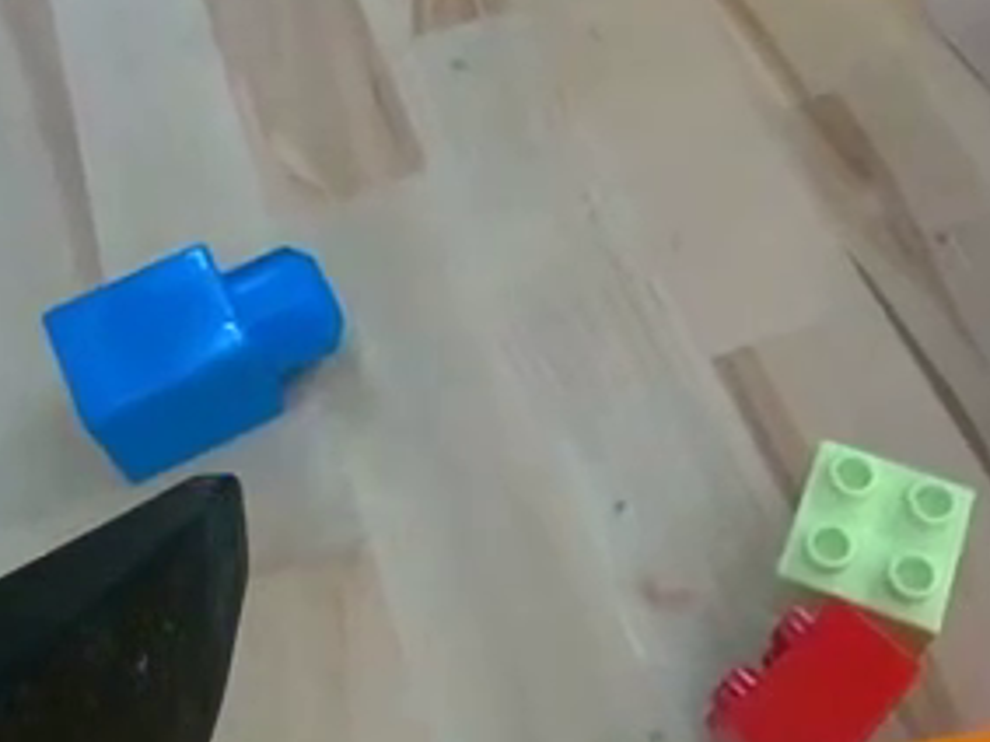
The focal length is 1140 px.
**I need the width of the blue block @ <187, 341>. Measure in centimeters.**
5.8

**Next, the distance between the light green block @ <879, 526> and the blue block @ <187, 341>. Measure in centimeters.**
14.6

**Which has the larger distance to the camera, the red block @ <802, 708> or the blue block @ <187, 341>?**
blue block

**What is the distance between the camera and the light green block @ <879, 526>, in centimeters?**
22.2

